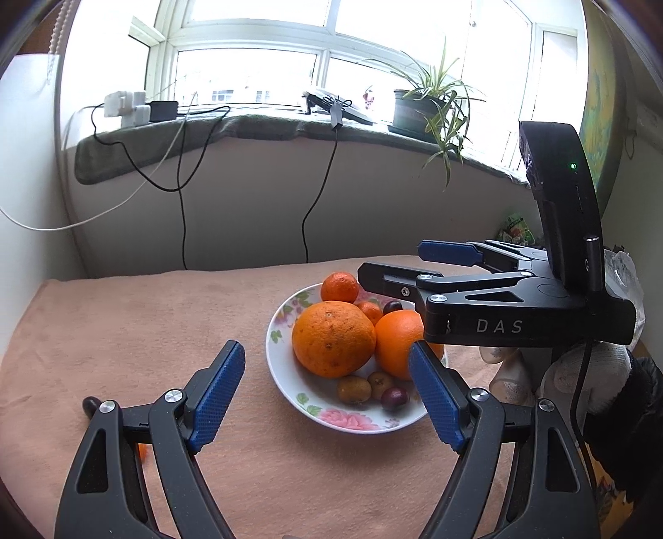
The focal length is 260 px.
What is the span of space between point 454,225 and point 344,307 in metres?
0.555

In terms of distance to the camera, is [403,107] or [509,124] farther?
[509,124]

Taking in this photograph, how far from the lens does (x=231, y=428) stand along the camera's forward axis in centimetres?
17.2

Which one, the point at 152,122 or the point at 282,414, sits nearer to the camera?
the point at 282,414

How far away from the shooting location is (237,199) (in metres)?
0.403

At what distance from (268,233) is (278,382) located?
0.328 meters

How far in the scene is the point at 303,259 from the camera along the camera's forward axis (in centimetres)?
52.6

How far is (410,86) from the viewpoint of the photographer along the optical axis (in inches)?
40.99

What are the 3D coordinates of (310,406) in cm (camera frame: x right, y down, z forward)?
(-1.2, 10.0, 17.8)

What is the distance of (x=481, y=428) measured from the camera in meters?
0.056

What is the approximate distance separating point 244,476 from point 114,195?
45.9 cm

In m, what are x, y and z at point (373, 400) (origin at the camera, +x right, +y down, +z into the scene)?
(0.042, 0.111, 0.205)

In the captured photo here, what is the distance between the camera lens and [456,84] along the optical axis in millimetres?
429

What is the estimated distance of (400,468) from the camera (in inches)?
6.24

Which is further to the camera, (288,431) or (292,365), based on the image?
(292,365)

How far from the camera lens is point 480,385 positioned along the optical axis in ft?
0.759

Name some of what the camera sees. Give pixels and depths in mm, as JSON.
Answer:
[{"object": "floral plate", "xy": [285, 369], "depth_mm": 204}]

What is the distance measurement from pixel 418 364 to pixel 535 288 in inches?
2.60
